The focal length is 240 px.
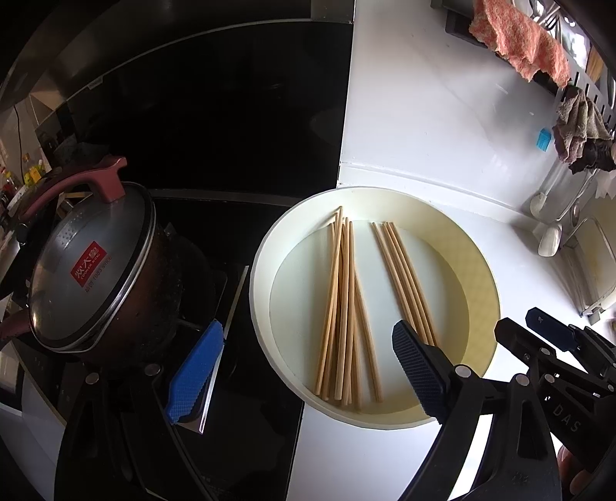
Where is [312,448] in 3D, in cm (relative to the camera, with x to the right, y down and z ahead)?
(0.5, 20.4, 19.3)

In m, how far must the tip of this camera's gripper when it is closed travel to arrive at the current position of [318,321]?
0.131

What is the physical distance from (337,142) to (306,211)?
11.0 centimetres

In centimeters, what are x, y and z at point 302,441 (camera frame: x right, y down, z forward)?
(-0.6, 19.7, 19.7)

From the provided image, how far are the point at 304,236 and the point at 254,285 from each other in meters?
0.125

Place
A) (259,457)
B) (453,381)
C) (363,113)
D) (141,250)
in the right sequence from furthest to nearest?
(363,113), (259,457), (141,250), (453,381)

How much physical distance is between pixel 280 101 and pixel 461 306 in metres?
0.364

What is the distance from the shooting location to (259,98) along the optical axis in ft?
0.846

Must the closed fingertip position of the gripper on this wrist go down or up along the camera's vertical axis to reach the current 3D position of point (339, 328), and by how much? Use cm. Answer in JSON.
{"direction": "down", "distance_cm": 4.3}

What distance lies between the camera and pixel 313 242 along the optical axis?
0.319 m

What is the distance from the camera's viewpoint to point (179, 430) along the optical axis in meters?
0.187

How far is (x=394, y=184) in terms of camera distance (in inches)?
16.51

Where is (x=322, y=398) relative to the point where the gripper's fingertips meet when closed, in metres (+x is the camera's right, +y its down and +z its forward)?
(0.014, 0.104, 0.073)

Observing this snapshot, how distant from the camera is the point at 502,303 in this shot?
29.6 cm

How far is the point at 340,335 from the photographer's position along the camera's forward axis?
240 mm

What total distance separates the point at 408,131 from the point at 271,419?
462 millimetres

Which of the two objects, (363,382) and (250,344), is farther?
(250,344)

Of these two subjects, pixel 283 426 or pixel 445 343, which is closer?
pixel 283 426

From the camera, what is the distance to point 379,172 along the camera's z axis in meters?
0.408

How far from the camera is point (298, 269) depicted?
0.966ft

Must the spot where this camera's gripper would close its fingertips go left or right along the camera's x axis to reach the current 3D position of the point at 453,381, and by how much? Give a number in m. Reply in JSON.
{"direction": "right", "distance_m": 0.050}

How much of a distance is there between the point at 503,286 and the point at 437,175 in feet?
0.804

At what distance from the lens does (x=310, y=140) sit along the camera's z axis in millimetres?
302

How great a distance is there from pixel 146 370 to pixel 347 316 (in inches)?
8.54

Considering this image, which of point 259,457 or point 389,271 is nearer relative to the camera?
point 259,457

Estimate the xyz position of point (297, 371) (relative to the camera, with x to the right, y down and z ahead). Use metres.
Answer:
(-0.011, 0.117, 0.222)

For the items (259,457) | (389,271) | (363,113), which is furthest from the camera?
(363,113)
